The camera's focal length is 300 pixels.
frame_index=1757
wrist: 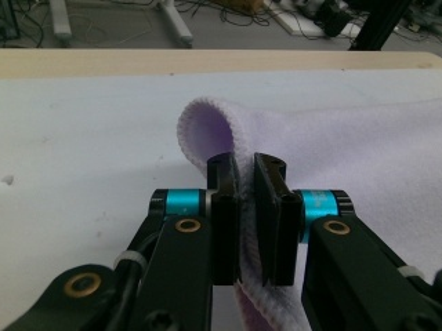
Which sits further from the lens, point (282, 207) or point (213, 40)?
Point (213, 40) is the more distant one.
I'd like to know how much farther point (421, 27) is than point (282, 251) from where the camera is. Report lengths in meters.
My estimate is 2.672 metres.
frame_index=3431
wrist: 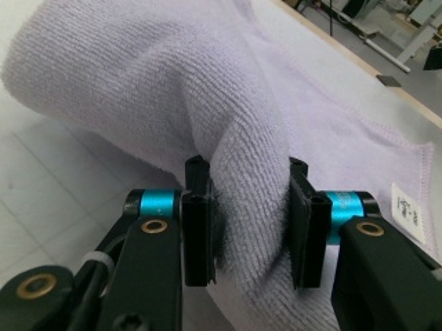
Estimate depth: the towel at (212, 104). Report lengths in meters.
Roughly 0.078 metres from the viewpoint.
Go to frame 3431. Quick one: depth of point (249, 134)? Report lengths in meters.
0.077 metres, roughly.
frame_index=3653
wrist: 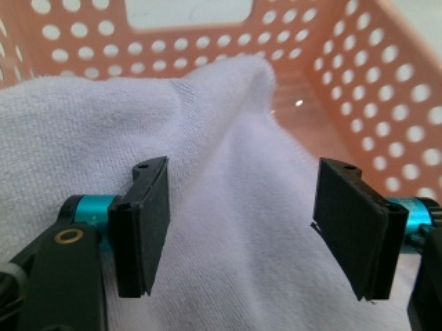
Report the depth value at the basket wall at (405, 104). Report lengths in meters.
It's roughly 0.192 metres from the lens.
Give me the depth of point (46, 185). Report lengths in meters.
Around 0.089 metres.
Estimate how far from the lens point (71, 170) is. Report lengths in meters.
The depth is 0.093 metres.
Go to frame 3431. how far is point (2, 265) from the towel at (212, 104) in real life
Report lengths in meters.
About 0.085 metres, straight-line.
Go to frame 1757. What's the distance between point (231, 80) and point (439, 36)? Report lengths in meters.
Approximately 3.261 metres.
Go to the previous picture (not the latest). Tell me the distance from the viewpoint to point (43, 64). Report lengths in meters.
Around 0.077 metres.
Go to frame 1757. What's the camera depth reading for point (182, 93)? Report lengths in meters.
Close to 0.245 metres.
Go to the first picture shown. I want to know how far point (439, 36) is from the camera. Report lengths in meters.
2.677 metres or so.
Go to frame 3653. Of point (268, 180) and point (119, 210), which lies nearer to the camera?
That would be point (119, 210).
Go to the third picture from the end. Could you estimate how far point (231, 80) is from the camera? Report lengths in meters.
0.273 metres from the camera.
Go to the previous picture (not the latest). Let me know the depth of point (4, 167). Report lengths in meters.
Maybe 0.113 metres.
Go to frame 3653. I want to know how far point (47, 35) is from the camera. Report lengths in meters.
About 0.195 metres from the camera.
